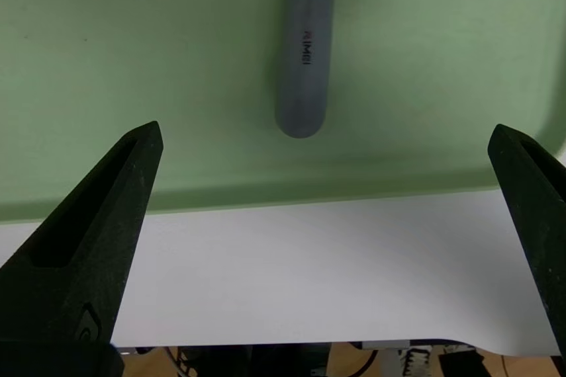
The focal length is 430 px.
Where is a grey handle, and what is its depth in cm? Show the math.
Pixel: (305, 71)
Edge pixels: (284, 36), (331, 40)
Size in the image = sqrt((331 - 284)^2 + (40 - 36)^2) = 47 px
Actual size: about 1.9 cm
Depth = focal length * actual size / size in the image = 430 * 1.9 / 47 = 17.4 cm
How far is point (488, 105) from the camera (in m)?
0.205
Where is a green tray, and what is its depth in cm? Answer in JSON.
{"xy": [61, 30], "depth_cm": 19.8}
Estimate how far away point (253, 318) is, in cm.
30.3
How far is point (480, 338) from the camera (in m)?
0.299
